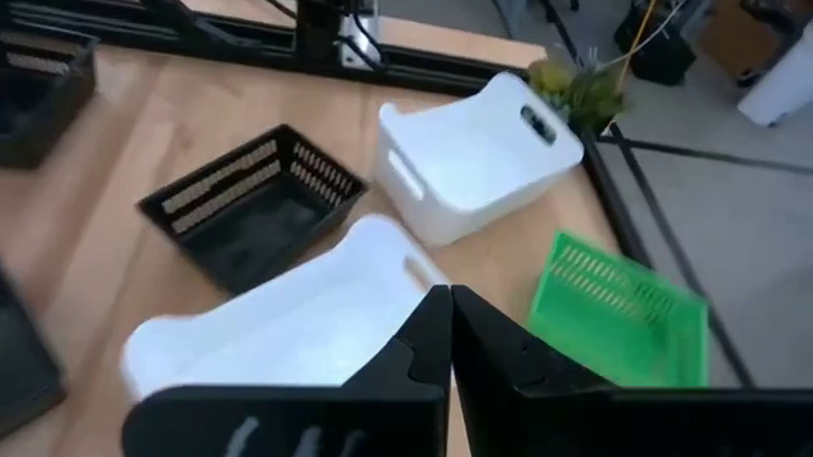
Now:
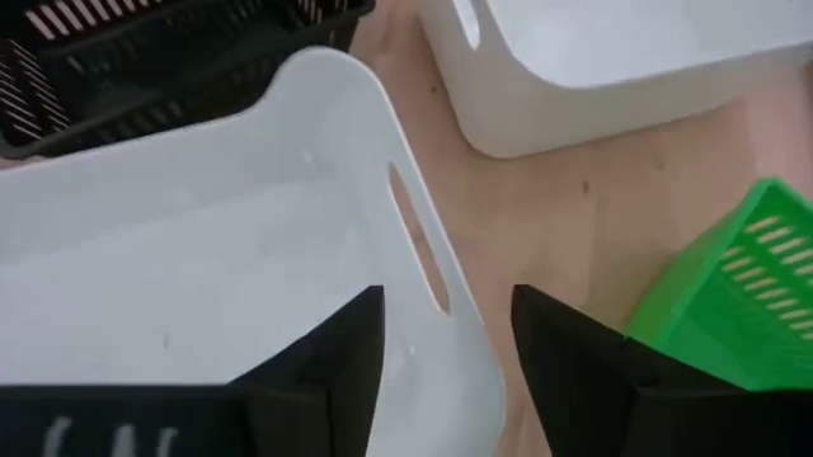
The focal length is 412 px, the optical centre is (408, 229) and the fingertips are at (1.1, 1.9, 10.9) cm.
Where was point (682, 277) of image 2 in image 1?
[536, 280]
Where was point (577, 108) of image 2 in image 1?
[476, 216]
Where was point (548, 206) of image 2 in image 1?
[472, 265]
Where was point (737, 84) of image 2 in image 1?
[545, 187]
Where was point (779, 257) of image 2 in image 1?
[575, 263]
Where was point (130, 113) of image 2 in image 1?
[264, 265]
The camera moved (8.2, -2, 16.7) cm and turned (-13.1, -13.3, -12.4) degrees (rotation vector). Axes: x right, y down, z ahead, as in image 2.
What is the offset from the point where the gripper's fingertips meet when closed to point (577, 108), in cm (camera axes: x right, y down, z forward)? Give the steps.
Same point in image 1: (476, 216)
Lens distortion: small
With the camera's turn undone = (476, 216) rotated by (13.1, 13.3, 12.4) degrees = (596, 143)
Disparity in y = 143 - 108 = 35 px
Pixels from centre = 143 - 229 = -86 px
Depth = (focal length * move down - pixels from centre * move ahead) / disparity = (412 * (-2) - (-86) * 16.7) / 35 = (-824 - (-1436.2)) / 35 = 612.2 / 35 = 17.5 cm
Right of the camera = (x - centre x) * depth / focal length = (577 - 408) * 17.5 / 412 = 7.2 cm
Down from the camera = (y - centre y) * depth / focal length = (108 - 229) * 17.5 / 412 = -5.1 cm
Offset = (right, down, depth) - fingertips = (7.2, -5.1, 17.5) - (1.1, 1.9, 10.9) = (6.1, -7.0, 6.6) cm
Between the fingers? no
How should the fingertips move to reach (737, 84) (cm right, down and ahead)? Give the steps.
Same point in image 1: (545, 187)
Lens distortion: too large to triangulate
Estimated depth ~ 19.7 cm
Right of the camera ~ 16.0 cm
Down from the camera ~ -7.1 cm
Offset = (right, down, depth) - fingertips = (16.0, -7.1, 19.7) - (1.1, 1.9, 10.9) = (14.9, -9.0, 8.8) cm
Between the fingers? no
